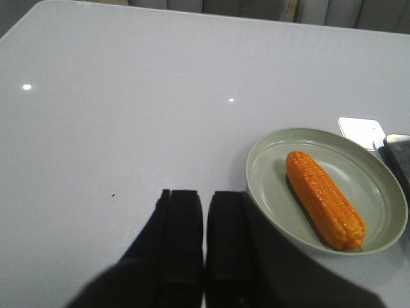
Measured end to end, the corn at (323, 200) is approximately 13 cm.
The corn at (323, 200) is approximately 5 cm in width.
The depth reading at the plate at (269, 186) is 41 cm.
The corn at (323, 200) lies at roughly 36 cm from the camera.
